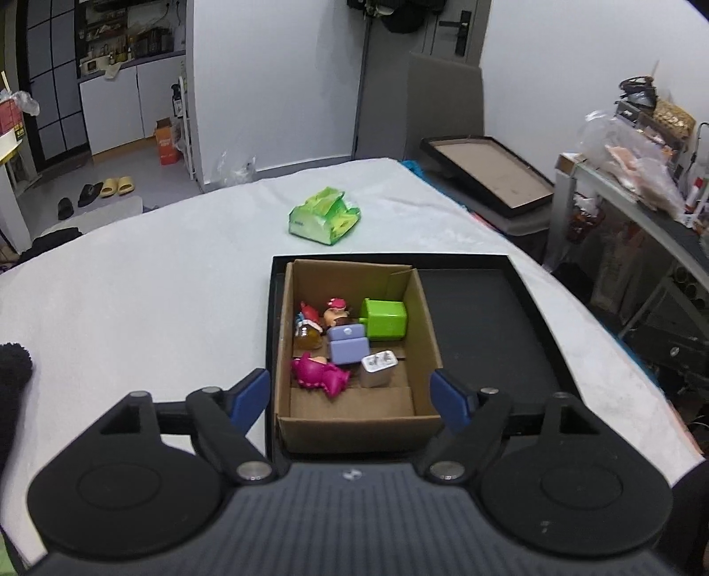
Prompt: If a portrait-mode effect kept the foreground crisp and blurred the background, which of the green wipes pack or the lilac block at (349,344) would end up sharper?
Response: the lilac block

Prompt: Which border of the image, left or right, is nearer to the black tray at (488,319)?
Response: right

